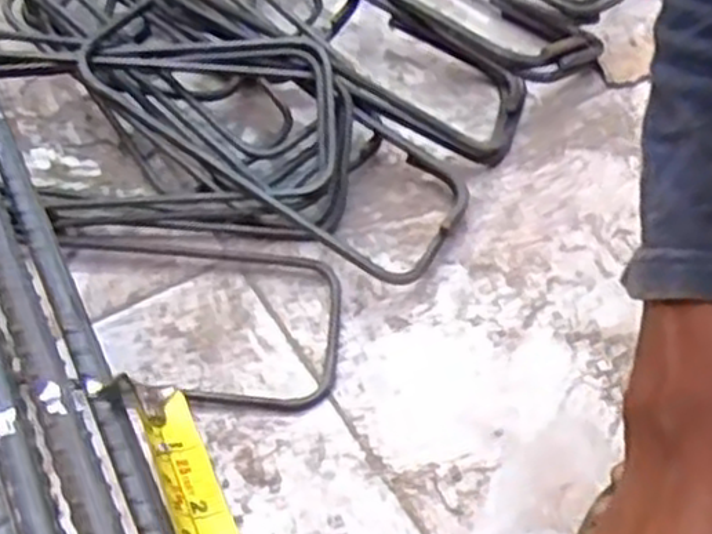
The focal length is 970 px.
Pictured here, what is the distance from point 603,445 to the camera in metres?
0.535

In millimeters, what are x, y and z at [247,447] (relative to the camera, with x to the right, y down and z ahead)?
(-60, 100, 529)

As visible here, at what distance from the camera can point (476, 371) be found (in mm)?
565

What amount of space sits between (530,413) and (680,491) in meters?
0.234

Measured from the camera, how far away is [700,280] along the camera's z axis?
336mm

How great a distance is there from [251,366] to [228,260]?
0.079m

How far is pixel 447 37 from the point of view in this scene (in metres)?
0.691

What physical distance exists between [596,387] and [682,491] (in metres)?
0.247

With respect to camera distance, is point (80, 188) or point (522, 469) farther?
point (80, 188)

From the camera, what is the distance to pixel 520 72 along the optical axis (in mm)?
661

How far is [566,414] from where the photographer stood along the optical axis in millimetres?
545

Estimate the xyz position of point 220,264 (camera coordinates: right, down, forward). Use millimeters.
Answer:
(-85, -1, 605)

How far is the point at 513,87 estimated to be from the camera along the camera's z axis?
682 millimetres

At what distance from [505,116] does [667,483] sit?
40.0 cm

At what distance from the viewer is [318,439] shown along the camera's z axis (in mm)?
533

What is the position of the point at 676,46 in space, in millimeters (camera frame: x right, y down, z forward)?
(120, -82, 378)

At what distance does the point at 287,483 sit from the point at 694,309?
25.8 cm

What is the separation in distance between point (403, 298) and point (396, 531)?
0.153m

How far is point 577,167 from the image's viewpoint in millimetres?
667
